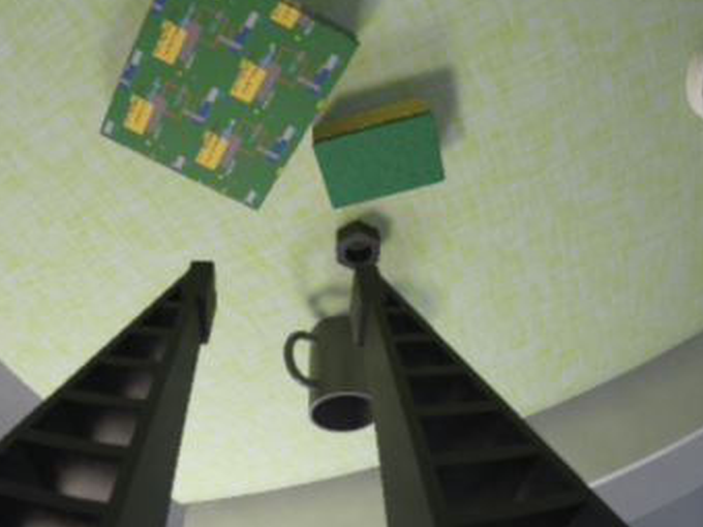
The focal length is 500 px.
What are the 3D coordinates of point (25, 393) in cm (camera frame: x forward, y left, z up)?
(192.8, 145.9, -66.2)

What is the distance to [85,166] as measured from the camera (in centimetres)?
39.2

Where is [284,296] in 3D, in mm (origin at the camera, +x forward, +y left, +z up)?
(497, 66, -33)

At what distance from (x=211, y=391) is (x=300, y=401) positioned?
109 millimetres

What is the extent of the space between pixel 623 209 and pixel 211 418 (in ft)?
1.794

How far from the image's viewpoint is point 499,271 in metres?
0.498

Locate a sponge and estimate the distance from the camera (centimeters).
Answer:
[379, 153], 36.7 centimeters

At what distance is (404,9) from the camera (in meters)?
0.334

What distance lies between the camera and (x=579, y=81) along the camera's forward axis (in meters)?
0.378

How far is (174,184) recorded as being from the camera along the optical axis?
0.411 meters

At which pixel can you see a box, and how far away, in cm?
(224, 77), 32.2 cm

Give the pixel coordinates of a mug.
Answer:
(333, 377)

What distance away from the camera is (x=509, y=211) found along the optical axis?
454 millimetres

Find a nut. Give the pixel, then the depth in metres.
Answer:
(362,255), 0.459 metres

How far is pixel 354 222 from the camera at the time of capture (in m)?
0.444

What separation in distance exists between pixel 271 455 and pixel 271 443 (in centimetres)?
3.6

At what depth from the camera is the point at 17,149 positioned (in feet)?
1.230
